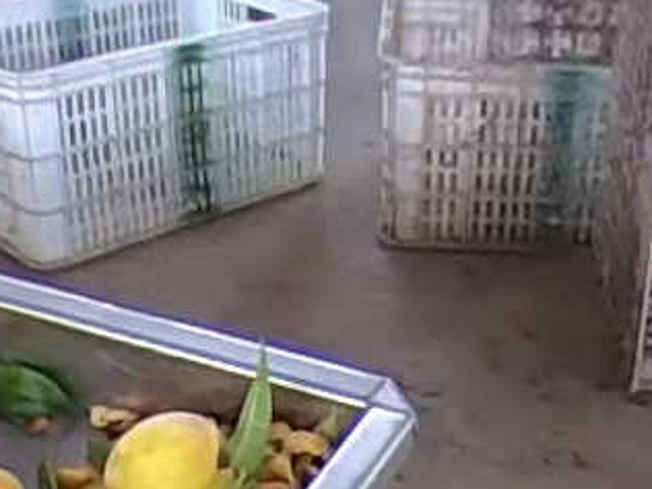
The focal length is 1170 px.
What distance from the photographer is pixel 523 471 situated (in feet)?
3.830

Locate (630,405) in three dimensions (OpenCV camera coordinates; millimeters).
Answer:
(339, 179, 1289)

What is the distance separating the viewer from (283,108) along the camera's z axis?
164.7cm

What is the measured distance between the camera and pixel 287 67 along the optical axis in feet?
5.217

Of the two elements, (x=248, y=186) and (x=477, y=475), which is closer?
(x=477, y=475)

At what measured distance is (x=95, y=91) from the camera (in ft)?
4.856

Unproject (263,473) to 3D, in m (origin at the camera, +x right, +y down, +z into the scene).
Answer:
(-0.027, 0.099, 0.505)

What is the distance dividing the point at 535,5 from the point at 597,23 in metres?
0.089

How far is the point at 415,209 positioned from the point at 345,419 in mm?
1077

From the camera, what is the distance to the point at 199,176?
1624 millimetres

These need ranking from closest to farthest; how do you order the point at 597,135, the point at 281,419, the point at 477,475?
1. the point at 281,419
2. the point at 477,475
3. the point at 597,135

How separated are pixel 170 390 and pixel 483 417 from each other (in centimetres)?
73.8

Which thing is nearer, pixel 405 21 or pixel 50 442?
pixel 50 442

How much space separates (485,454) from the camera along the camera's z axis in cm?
123.1

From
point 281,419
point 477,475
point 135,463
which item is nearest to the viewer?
point 135,463

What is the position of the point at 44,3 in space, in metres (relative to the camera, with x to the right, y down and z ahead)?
(-0.403, -0.346, 1.712)

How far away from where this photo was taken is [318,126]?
168.8 cm

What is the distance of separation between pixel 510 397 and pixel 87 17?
88.6 centimetres

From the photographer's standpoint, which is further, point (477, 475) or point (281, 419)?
point (477, 475)

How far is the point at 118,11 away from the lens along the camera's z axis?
5.758 ft

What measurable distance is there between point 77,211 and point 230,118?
0.254 metres

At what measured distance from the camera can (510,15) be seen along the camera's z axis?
57.81 inches

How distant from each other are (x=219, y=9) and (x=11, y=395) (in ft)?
3.727
